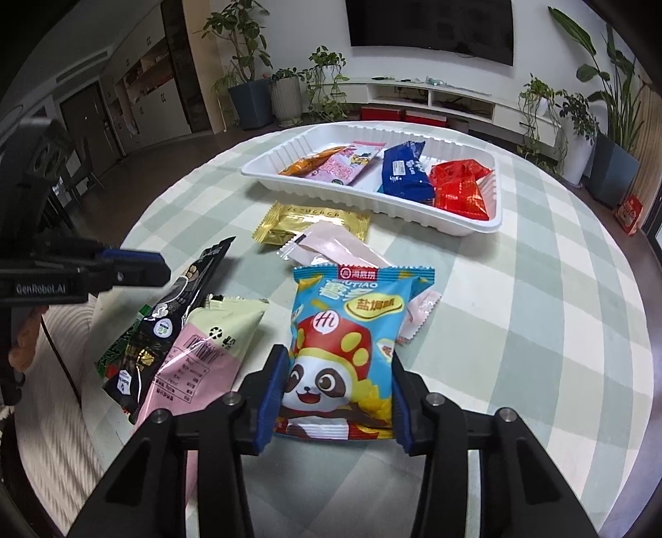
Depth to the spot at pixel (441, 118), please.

~1.549 meters.

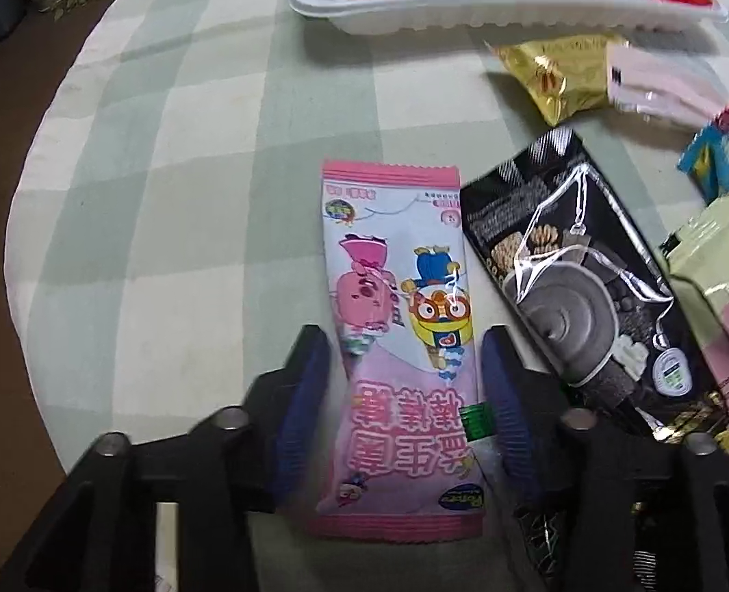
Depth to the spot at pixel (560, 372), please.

~0.116 meters.

